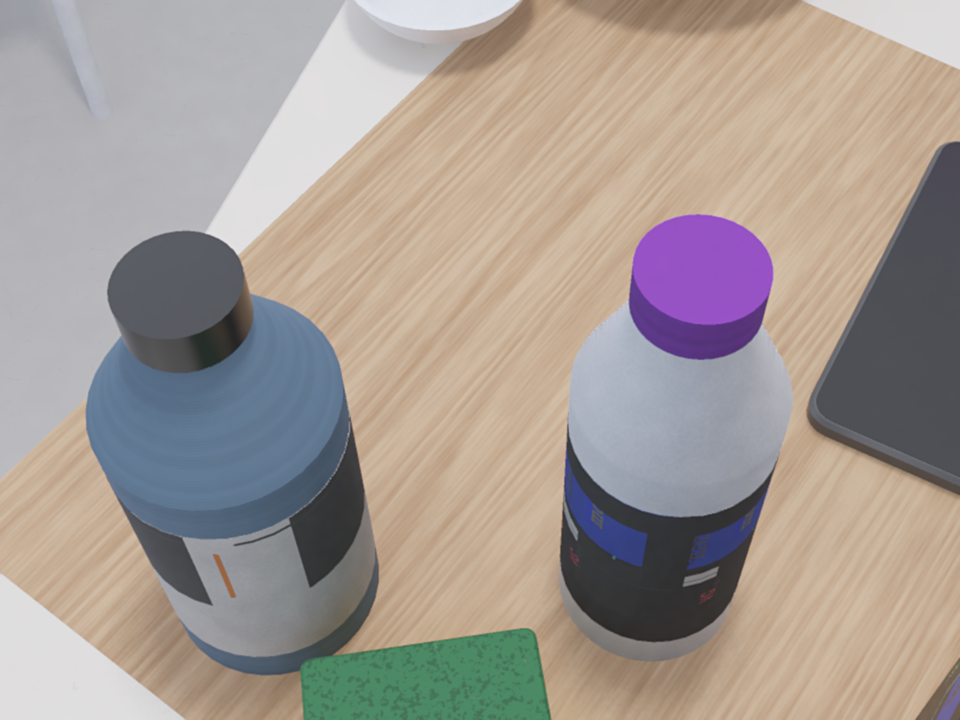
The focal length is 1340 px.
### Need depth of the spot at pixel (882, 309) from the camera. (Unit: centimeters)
It's about 46.1 cm away.

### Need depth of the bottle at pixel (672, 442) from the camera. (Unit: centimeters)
It's about 30.5 cm away.

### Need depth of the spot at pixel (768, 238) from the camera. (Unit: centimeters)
It's about 49.0 cm away.

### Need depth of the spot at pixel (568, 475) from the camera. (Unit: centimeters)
It's about 35.1 cm away.

